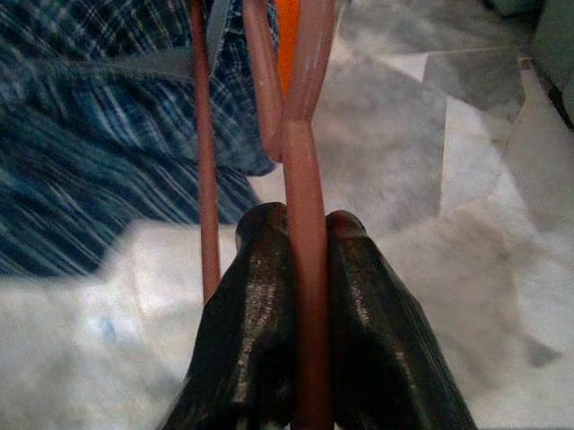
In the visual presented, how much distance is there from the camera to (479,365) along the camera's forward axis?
0.656m

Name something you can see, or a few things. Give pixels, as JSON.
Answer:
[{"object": "red hanger", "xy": [307, 125]}]

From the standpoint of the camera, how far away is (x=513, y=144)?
32.81 inches

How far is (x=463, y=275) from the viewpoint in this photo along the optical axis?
0.717 meters

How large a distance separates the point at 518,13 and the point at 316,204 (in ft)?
3.710

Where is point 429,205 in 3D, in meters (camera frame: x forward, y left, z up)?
(0.782, -0.305, 0.013)

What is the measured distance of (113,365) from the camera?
68.9cm

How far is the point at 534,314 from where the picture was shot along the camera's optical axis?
0.681 metres

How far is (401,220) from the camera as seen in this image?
770 mm

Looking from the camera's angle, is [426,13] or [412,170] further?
[426,13]

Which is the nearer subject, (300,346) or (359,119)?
(300,346)

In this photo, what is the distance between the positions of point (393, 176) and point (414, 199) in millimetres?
72

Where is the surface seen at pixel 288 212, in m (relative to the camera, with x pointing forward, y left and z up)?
(0.078, 0.000, 0.000)

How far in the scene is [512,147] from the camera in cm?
83.1

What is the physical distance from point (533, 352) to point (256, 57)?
775mm

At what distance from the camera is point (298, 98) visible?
0.085 m

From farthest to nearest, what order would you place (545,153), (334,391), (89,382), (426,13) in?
(426,13), (545,153), (89,382), (334,391)

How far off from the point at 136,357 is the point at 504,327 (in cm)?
70.0
